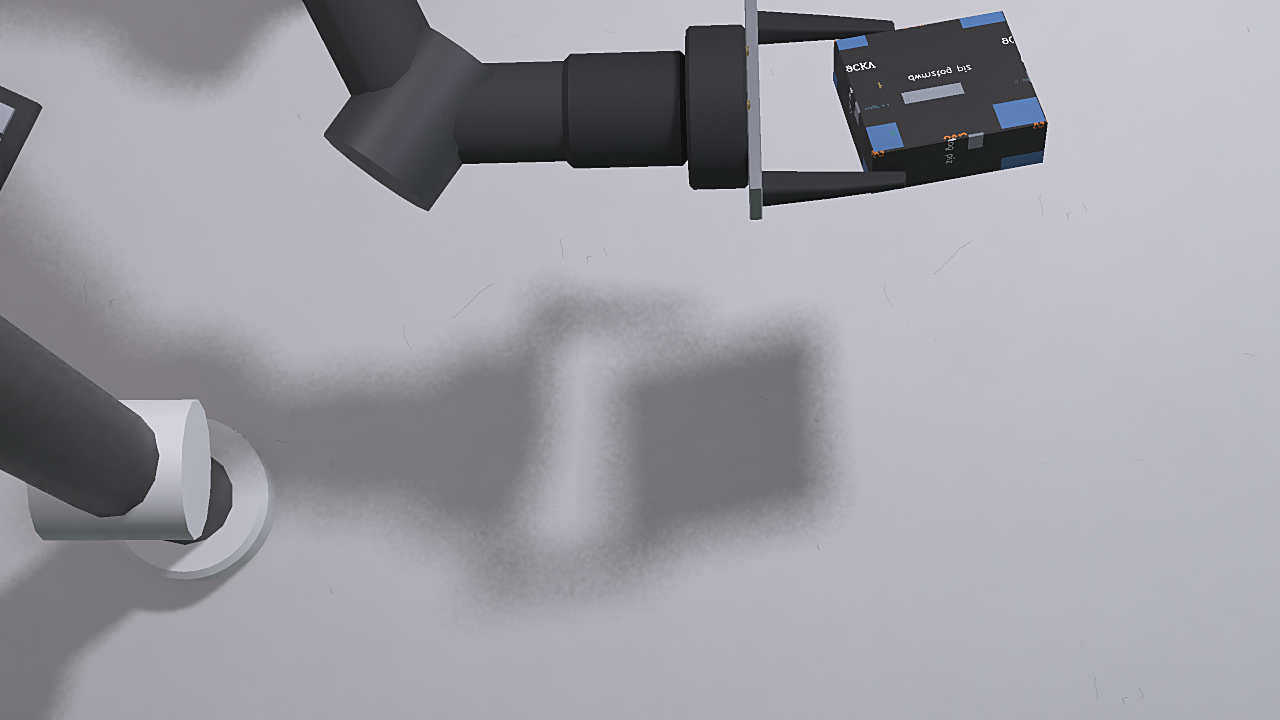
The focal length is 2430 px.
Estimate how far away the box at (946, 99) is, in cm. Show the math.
Physical span ≈ 8.6 cm
Endpoints: (846, 118), (1031, 84)
Apparent span = √((1031 − 846)² + (118 − 84)²) = 188 px
Distance = focal length × physical span ÷ apparent span = 2430 × 8.6 ÷ 188 = 111.2 cm
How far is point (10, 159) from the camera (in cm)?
141.5
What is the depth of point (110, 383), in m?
1.405
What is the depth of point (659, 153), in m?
1.126
